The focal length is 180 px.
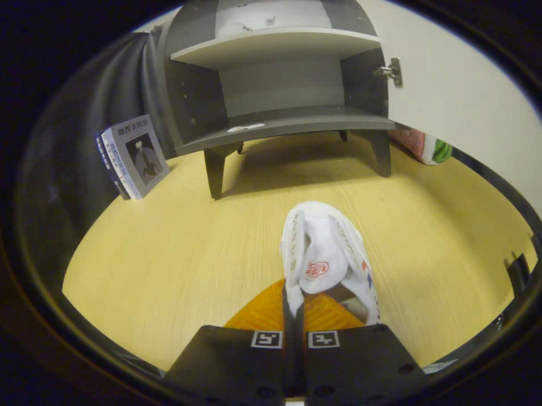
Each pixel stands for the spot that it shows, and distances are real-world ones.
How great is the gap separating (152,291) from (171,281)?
0.120ft

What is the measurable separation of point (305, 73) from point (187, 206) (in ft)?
1.58

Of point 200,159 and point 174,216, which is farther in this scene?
point 200,159

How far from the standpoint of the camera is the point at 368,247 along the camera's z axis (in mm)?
187

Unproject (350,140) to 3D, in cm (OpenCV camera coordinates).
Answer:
(25.1, -23.8, 53.2)

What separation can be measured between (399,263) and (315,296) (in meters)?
0.12

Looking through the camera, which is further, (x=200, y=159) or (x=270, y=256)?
(x=200, y=159)

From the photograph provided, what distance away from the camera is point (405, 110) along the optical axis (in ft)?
0.58

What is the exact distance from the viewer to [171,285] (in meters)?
0.19

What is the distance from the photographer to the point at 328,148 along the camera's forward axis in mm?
482

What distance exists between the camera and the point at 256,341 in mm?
59

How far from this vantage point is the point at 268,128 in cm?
23.6

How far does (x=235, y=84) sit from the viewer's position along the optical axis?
0.40 metres

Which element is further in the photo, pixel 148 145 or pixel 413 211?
pixel 148 145

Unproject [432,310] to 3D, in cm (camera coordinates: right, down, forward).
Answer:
(15.2, 12.1, 9.4)

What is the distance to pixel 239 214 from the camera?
284 millimetres

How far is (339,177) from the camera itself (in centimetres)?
33.6

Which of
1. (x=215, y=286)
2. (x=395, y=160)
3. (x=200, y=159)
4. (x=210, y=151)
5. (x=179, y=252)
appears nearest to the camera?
(x=215, y=286)

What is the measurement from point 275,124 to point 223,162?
0.12 meters

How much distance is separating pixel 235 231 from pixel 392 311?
8.73 inches

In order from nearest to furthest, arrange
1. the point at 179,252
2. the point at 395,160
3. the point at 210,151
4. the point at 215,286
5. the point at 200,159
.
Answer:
1. the point at 215,286
2. the point at 179,252
3. the point at 210,151
4. the point at 395,160
5. the point at 200,159

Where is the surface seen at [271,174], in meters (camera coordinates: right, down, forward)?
(0.001, -0.069, 0.387)

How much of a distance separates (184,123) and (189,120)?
0.02 m
